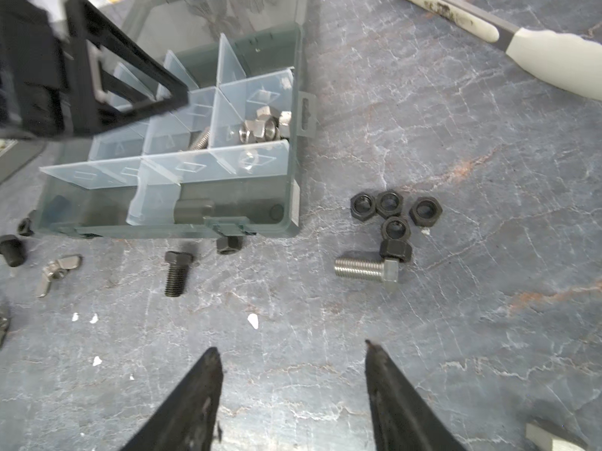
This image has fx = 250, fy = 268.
The distance between the camera and the silver screw located at (x=367, y=269) comes out to 201 mm.
In this image, the depth of pixel (x=7, y=174) is roughly 383 mm.
The black screw located at (x=175, y=273) lies at roughly 244 mm from the camera.
Of pixel (x=2, y=83) and pixel (x=115, y=246), the more distant from the viewpoint is pixel (x=115, y=246).
Pixel (x=403, y=188) has a depth from the camera of 225 mm.
In camera coordinates, pixel (x=184, y=46) has a depth of 356 mm.
In camera coordinates, pixel (x=324, y=46) has a depth of 287 mm.
The camera is separated from pixel (x=486, y=388) by 178 mm.
